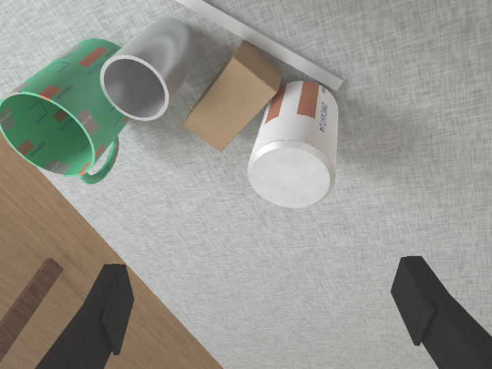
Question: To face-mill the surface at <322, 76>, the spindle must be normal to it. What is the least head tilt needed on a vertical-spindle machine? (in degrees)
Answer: 0

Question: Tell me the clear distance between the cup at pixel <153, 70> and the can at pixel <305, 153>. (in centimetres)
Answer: 8.0

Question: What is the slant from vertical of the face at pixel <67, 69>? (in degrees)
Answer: 0

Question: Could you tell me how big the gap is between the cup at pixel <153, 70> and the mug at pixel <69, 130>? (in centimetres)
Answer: 1.7

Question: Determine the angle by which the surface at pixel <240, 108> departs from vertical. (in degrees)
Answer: 90

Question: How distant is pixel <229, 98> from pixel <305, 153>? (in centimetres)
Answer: 10.3

